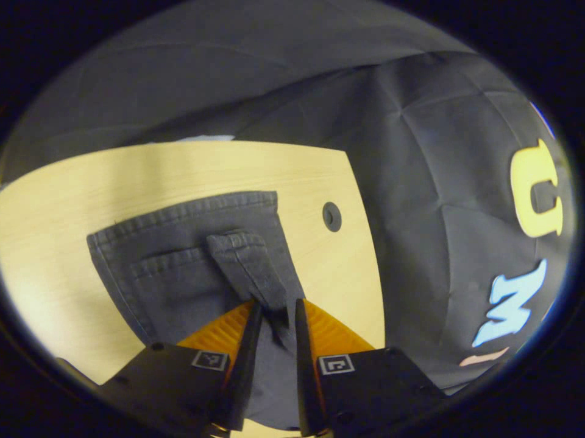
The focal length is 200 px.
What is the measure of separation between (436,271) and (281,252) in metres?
0.569

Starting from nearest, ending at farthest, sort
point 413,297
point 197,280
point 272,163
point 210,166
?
point 197,280, point 210,166, point 272,163, point 413,297

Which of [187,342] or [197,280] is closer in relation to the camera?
[187,342]

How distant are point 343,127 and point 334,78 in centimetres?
32.1

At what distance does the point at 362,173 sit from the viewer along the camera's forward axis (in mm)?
674

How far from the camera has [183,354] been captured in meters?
0.057

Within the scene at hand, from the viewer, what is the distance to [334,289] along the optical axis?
34.1cm

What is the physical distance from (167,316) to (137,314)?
0.029 metres

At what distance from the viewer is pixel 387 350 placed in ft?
0.209

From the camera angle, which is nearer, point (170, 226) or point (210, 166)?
point (170, 226)

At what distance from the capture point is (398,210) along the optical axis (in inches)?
23.11

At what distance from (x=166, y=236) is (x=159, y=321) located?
0.091 m

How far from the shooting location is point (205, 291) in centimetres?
15.9

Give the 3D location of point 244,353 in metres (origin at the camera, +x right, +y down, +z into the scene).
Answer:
(-0.022, 0.073, 0.070)

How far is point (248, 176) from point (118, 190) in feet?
0.554

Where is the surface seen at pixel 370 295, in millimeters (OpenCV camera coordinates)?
(210, 229, 449)

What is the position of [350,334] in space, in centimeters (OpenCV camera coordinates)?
(3.3, 7.2, 8.8)

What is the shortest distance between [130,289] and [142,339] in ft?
0.178

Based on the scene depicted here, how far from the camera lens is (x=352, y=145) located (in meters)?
0.696

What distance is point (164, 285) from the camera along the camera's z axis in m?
0.134

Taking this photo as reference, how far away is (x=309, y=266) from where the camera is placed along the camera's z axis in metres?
0.304

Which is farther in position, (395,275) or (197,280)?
(395,275)

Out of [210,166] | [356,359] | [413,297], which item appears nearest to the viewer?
[356,359]
